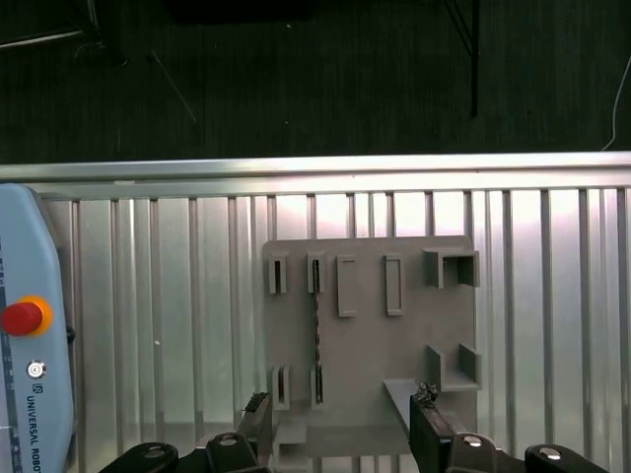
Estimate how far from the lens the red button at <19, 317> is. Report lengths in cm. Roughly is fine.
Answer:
~34 centimeters
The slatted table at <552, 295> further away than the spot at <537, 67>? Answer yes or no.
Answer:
no
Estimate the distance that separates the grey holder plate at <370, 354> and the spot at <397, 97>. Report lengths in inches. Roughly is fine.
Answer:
~41 inches
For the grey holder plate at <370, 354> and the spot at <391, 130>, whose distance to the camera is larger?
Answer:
the spot at <391, 130>
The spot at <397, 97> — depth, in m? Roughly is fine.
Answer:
~1.23 meters
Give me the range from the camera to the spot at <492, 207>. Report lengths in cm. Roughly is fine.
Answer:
~40 centimeters
